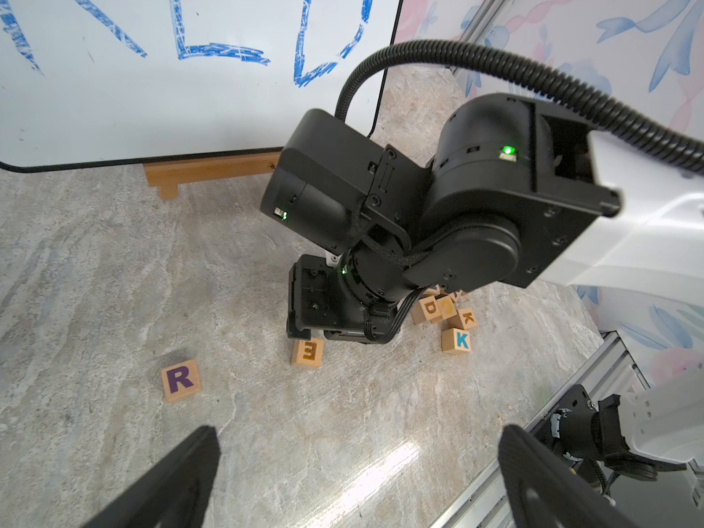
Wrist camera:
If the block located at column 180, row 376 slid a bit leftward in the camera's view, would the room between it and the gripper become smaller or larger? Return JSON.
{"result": "larger"}
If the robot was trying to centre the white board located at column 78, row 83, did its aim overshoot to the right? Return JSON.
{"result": "yes"}
